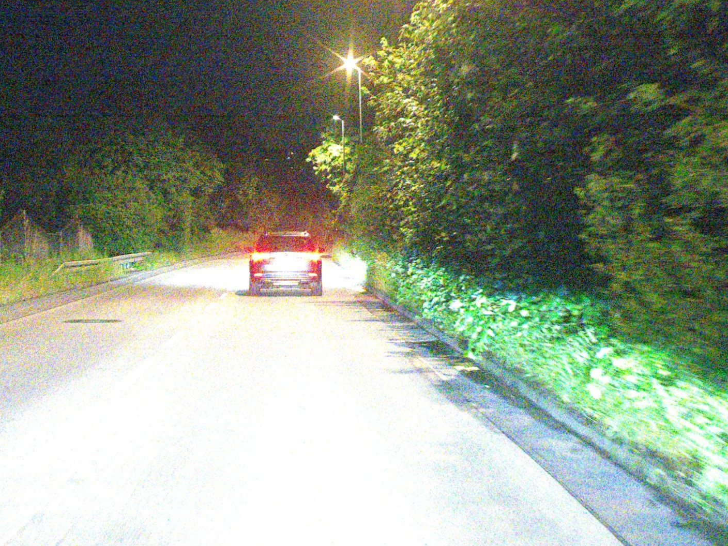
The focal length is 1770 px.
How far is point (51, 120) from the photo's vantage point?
76104mm

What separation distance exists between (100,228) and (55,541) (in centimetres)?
5372

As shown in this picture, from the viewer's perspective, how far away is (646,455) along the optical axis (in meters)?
11.6

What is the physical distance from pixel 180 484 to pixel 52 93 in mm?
68053

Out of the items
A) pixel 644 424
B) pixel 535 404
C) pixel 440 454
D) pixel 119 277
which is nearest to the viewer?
pixel 644 424

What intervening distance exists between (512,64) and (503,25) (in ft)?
5.52

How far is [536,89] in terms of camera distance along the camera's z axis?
53.6 ft

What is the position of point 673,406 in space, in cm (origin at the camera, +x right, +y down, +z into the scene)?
(179, 77, 1033)

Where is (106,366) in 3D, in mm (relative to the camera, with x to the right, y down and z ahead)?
(-3003, 1085, 20597)

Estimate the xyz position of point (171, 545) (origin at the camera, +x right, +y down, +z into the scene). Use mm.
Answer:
(-964, 1358, 8879)

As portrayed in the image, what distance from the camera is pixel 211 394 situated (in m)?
17.0

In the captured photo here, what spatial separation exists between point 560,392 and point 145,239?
170 feet

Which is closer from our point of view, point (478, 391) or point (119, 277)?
point (478, 391)

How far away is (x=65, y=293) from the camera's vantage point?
41.0 metres

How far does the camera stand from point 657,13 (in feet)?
37.5

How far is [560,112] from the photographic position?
15919 mm

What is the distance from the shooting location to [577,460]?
482 inches

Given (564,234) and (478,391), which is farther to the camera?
(478,391)

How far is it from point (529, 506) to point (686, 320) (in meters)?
1.47

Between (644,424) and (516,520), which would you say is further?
(644,424)

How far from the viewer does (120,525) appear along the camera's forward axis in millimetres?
9493

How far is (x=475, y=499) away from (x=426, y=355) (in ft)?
40.0

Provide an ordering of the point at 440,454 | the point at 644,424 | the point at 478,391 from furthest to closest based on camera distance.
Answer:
the point at 478,391, the point at 440,454, the point at 644,424
